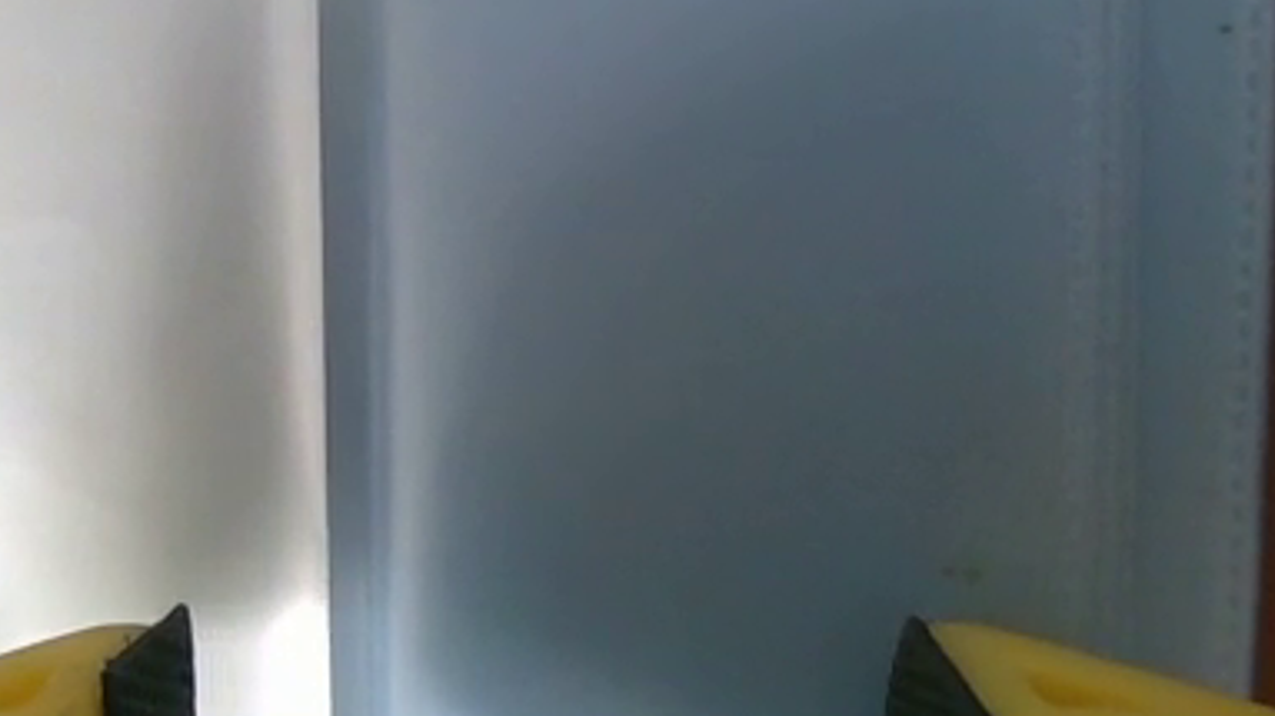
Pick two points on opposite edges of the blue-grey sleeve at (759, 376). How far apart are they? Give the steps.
Real size ~ 6.2 cm
Opposite edges: (334, 376), (1140, 376)
Size in the image = 1140 - 334 = 806 px
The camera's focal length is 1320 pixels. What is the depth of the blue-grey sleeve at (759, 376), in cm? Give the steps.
Distance = focal length * real size / size in the image = 1320 * 6.2 / 806 = 10.2 cm
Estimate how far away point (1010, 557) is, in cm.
9.0
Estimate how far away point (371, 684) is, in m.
0.111
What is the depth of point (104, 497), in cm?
11.2
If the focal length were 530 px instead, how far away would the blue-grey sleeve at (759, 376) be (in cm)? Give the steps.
Distance = focal length * real size / size in the image = 530 * 6.2 / 806 = 4.1 cm
